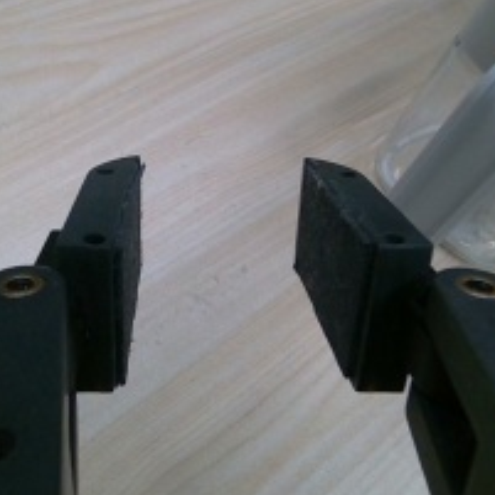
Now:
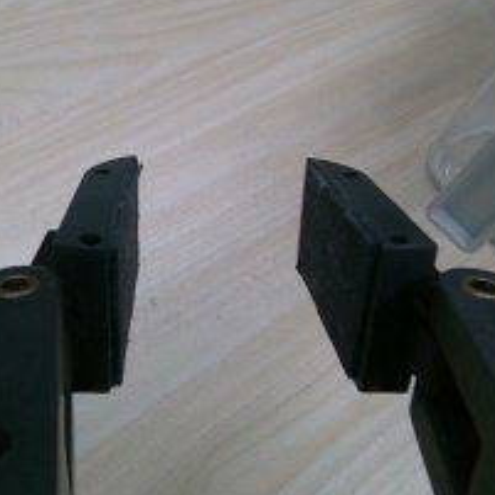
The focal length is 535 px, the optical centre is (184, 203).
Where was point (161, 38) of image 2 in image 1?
[100, 46]
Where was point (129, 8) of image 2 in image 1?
[67, 16]
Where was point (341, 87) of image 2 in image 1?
[288, 90]
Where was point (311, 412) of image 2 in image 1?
[255, 438]
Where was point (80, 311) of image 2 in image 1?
on the gripper
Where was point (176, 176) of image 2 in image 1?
hidden
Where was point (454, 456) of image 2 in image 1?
on the gripper
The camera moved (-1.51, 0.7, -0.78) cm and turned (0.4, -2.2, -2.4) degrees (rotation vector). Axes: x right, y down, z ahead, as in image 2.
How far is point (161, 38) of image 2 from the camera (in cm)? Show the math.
In image 1: (100, 46)
Lens distortion: small
Without the rotation = (100, 46) rotated by (-0.4, 2.2, 2.4) degrees = (128, 48)
Shift in x = 128 - 161 = -33 px
Pixels from centre = 128 - 184 = -56 px
Depth = (focal length * move right - pixels from centre * move ahead) / shift = (535 * (-1.51) - (-56) * (-0.78)) / (-33) = (-807.85 - 43.68) / (-33) = -851.53 / (-33) = 25.8 cm
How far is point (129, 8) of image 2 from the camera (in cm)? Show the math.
In image 1: (67, 16)
Lens distortion: small
Without the rotation = (67, 16) rotated by (-0.4, 2.2, 2.4) degrees = (96, 17)
Shift in x = 96 - 129 = -33 px
Pixels from centre = 96 - 184 = -88 px
Depth = (focal length * move right - pixels from centre * move ahead) / shift = (535 * (-1.51) - (-88) * (-0.78)) / (-33) = (-807.85 - 68.64) / (-33) = -876.49 / (-33) = 26.6 cm
